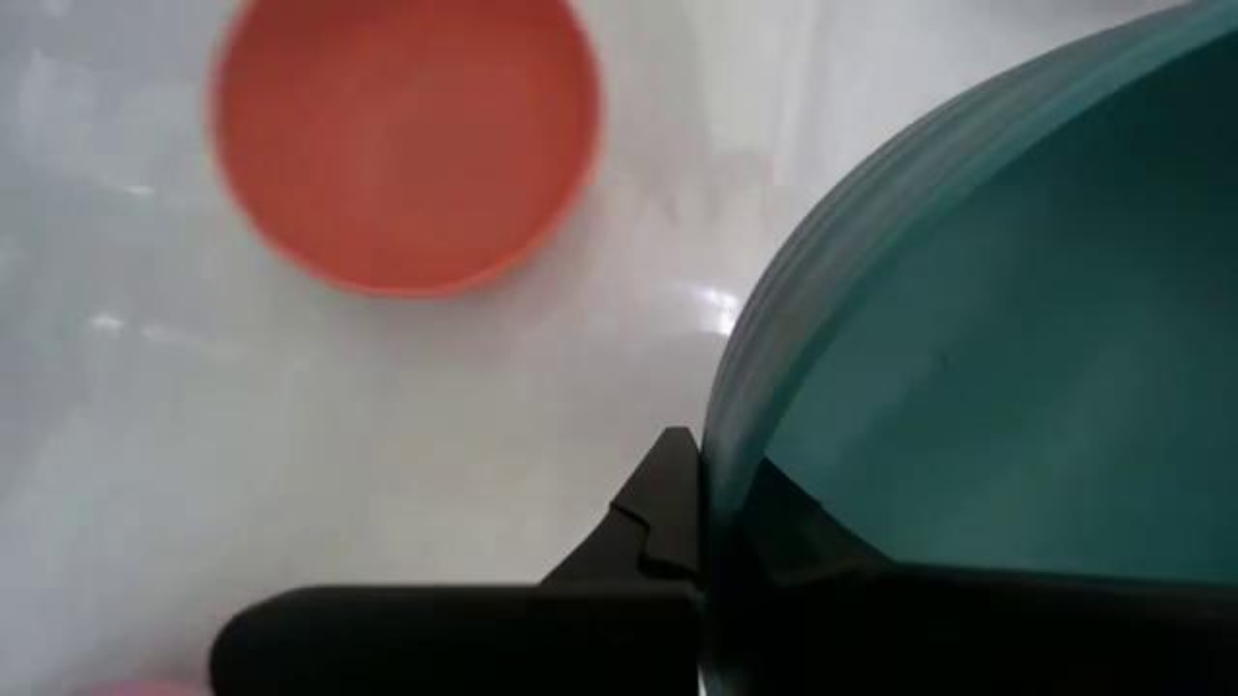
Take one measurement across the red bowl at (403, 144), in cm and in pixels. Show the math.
Physical size ≈ 15.0 cm
Edges: (215, 148), (596, 148)
Size in the image = 596 - 215 = 381 px
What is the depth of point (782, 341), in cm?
8.1
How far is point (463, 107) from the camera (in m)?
0.298
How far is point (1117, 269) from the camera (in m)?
0.119
